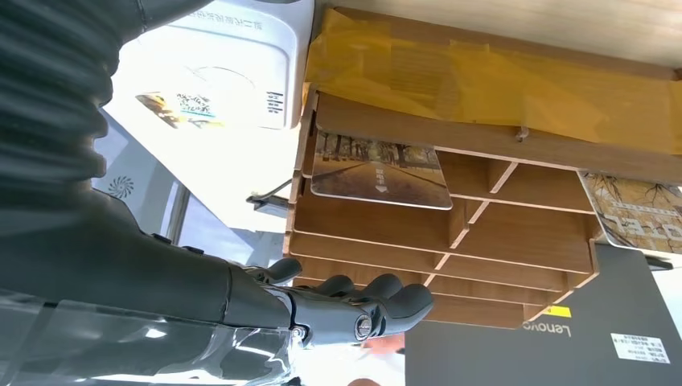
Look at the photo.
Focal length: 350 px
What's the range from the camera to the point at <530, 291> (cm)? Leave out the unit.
26.0
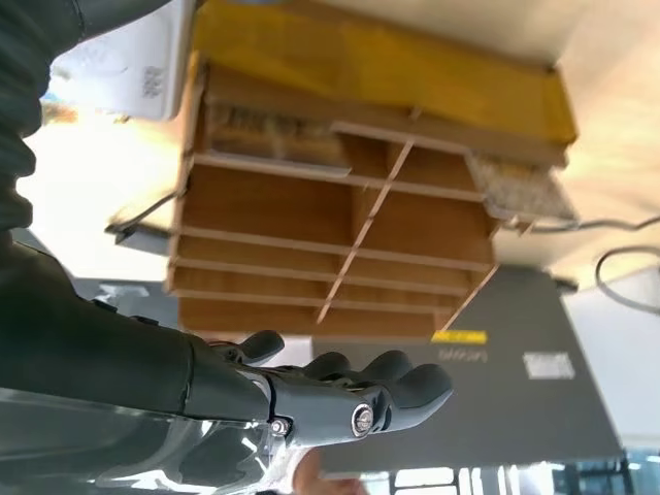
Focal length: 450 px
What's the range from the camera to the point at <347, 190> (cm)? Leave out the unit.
27.2
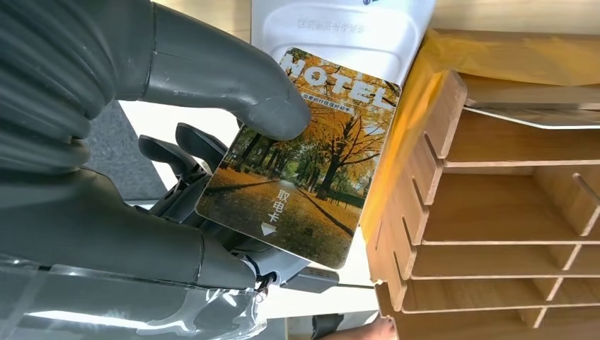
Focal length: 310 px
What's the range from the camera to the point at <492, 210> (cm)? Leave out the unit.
20.9
